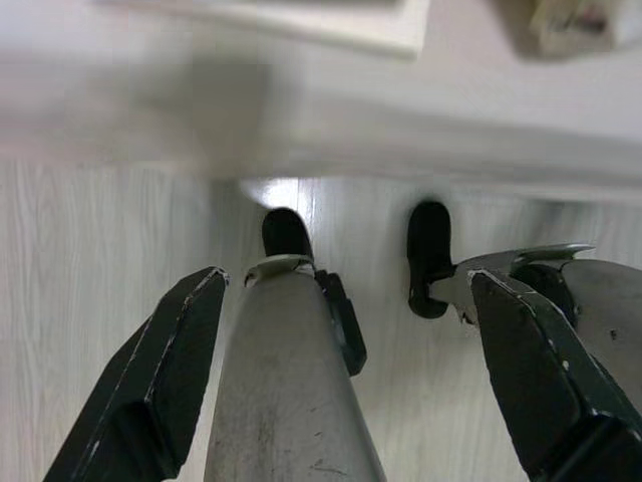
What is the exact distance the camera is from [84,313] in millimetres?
604

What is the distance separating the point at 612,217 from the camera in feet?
2.260

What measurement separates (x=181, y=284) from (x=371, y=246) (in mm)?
560

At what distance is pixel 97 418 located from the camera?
65 millimetres

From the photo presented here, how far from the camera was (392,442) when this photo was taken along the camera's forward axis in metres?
0.706

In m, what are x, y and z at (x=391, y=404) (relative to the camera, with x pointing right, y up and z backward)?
(0.103, -0.268, -0.692)

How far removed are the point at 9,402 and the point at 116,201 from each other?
348mm

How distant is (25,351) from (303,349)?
2.035 feet

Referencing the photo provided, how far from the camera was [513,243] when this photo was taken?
673mm

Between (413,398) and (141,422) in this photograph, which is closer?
(141,422)

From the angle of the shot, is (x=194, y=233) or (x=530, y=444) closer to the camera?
(x=530, y=444)

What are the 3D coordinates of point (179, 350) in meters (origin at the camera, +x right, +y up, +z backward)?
(-0.029, -0.021, -0.079)

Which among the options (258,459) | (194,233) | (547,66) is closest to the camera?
(258,459)

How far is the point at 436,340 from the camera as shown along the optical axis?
2.233 ft

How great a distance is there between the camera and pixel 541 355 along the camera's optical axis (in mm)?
79

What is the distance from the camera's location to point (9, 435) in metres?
0.625

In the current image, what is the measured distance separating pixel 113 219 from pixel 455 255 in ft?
1.699

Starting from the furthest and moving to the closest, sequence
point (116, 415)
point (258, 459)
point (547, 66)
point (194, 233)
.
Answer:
point (194, 233) → point (547, 66) → point (258, 459) → point (116, 415)

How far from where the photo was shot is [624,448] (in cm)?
6.7

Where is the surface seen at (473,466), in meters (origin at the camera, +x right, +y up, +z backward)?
(0.255, -0.396, -0.736)

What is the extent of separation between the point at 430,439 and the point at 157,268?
0.532 metres

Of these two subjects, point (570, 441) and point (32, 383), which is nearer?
point (570, 441)

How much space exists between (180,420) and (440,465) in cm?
77.4
